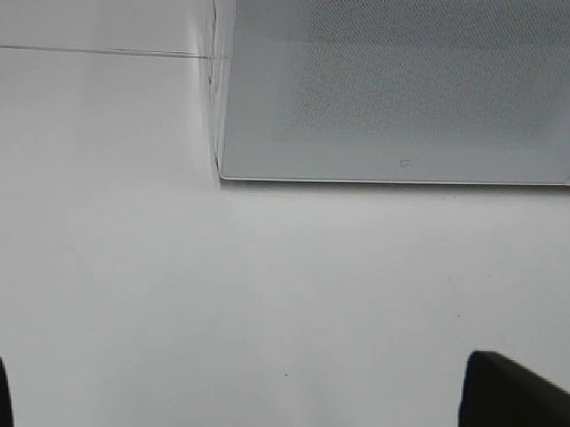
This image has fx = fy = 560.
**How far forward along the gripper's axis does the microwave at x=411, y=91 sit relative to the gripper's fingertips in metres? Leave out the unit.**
0.384

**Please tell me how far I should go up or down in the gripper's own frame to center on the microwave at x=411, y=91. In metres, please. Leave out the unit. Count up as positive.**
0.027

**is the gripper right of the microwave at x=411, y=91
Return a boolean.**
False

